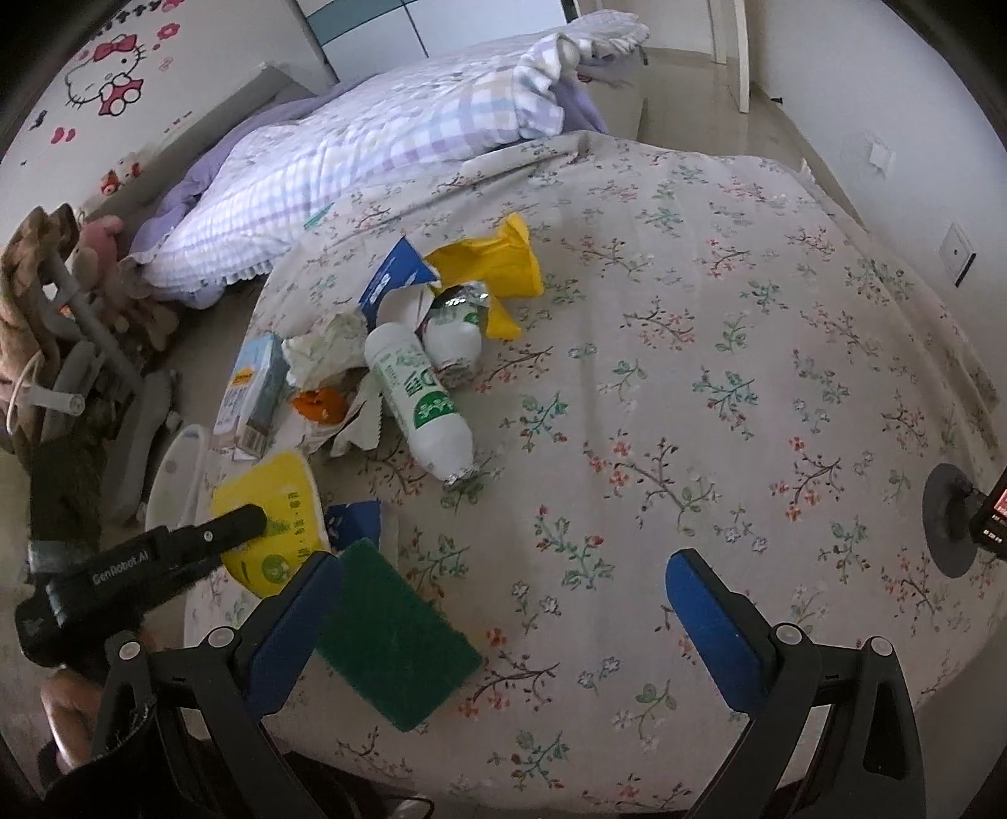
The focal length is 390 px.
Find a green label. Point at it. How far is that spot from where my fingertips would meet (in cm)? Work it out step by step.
Where the fingertips would meet: at (509, 550), depth ≈ 12.9 cm
Green label: at (435, 405), depth ≈ 22.0 cm
Forward = object depth − fingertip depth = 22.0 − 12.9 = 9.1 cm
Right of the fingertips ≈ -4.2 cm
Down from the fingertips ≈ -5.9 cm
Distance = √(forward² + right² + down²) = √(9.1² + (-4.2)² + (-5.9)²) = 11.6 cm
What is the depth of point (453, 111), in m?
0.300
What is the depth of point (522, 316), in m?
0.282
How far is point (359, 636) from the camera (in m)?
0.157
